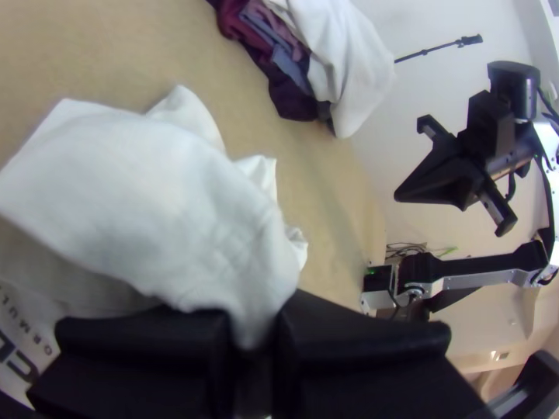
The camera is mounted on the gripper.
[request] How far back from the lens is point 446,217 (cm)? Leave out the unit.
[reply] 168.9
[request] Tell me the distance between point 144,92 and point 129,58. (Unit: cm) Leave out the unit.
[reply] 3.7
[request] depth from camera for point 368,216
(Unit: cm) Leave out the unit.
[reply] 57.9
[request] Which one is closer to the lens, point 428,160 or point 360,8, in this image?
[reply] point 428,160
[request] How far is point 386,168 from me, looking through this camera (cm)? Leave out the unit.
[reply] 172.5
